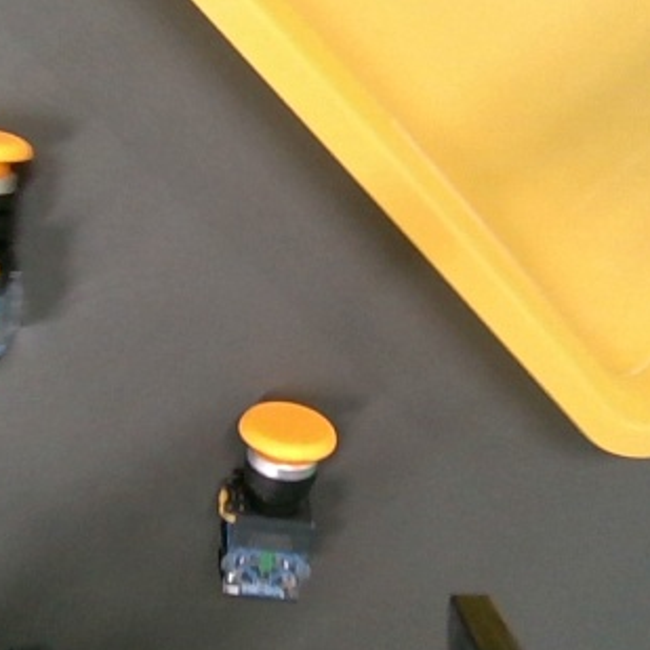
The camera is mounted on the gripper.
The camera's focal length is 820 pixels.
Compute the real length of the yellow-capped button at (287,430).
It comes to about 3.9 centimetres.
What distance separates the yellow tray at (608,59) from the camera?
Close to 29.9 centimetres.
